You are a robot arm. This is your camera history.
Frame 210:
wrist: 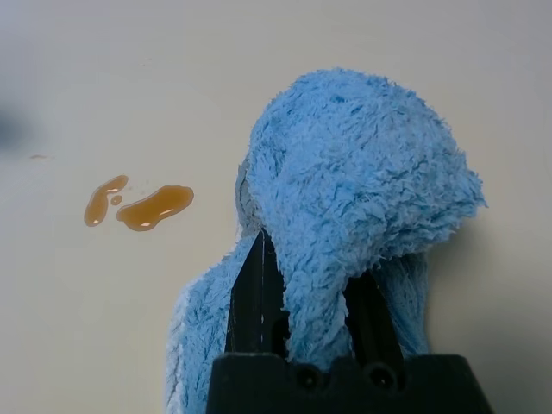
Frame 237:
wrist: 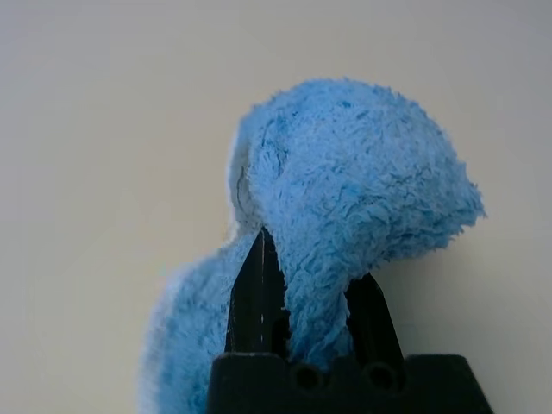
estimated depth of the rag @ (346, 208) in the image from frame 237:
83 mm
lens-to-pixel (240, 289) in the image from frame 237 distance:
88 mm
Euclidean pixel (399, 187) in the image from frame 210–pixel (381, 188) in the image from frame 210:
5 mm
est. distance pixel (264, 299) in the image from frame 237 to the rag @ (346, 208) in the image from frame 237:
30 mm
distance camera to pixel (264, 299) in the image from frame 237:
83 mm
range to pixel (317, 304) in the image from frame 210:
80 mm
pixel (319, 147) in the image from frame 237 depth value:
90 mm
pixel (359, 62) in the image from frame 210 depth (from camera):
175 mm
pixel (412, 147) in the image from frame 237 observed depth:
85 mm
